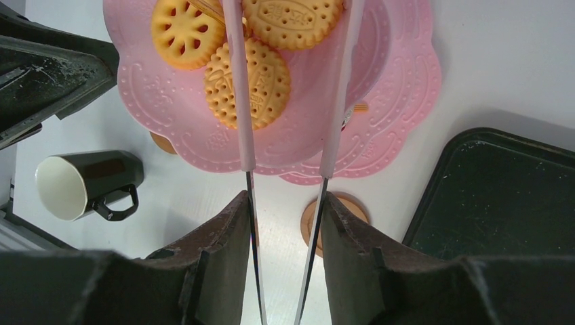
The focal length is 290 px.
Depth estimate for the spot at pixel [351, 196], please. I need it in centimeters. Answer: 36.8cm.
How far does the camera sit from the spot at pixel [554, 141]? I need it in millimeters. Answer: 297mm.
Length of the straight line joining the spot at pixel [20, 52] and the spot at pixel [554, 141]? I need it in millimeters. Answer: 434mm.
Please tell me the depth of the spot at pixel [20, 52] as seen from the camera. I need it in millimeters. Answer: 143mm.
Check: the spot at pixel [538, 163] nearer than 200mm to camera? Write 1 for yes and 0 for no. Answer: 0
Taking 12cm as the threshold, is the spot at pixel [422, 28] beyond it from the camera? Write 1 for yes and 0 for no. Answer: 1
